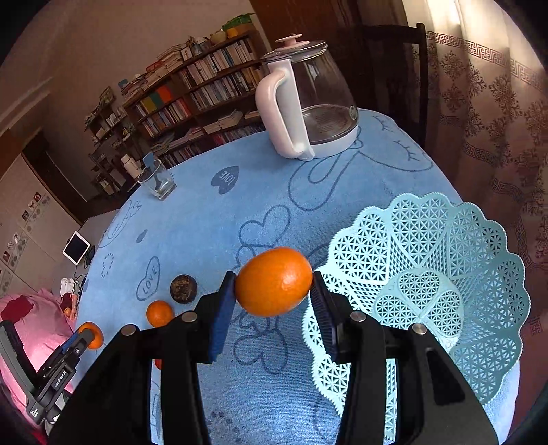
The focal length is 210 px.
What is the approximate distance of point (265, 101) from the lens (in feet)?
0.753

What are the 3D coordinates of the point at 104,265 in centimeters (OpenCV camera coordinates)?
(-39.9, 9.8, 37.9)

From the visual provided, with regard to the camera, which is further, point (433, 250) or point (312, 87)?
point (312, 87)

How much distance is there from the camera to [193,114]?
1773mm

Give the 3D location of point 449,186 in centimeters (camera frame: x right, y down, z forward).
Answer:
(25.6, -5.4, 21.9)

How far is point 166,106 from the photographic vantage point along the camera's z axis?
174.2 cm

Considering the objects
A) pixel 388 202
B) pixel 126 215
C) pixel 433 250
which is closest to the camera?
pixel 433 250

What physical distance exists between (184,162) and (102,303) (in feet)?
1.349

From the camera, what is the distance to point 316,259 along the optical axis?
232mm

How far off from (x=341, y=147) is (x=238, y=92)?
5.459 feet

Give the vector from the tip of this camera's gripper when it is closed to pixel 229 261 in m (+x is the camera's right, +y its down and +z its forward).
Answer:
(-0.057, 0.012, 0.145)

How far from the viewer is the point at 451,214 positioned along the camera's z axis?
6.09 inches

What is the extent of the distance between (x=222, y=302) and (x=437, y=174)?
326 mm

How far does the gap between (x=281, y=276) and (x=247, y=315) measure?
0.471ft

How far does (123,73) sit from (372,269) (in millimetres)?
2792

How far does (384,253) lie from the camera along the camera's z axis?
0.191m

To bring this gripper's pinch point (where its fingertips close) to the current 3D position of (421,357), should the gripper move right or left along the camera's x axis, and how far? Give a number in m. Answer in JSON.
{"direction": "right", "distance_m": 0.048}

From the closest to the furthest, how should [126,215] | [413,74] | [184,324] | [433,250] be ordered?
1. [184,324]
2. [433,250]
3. [126,215]
4. [413,74]

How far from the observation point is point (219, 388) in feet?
0.570

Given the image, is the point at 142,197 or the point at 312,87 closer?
the point at 312,87

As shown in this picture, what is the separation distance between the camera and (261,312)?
0.353 feet

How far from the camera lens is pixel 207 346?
0.061 meters

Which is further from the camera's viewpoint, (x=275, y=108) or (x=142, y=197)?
(x=142, y=197)

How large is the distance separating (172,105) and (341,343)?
2.323 meters

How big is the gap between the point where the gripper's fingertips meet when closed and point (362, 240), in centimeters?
10.7

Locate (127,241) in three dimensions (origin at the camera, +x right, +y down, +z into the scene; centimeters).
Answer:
(-32.9, 3.9, 39.9)

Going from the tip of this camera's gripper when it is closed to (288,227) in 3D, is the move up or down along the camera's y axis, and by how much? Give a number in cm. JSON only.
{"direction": "up", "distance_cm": 3.2}
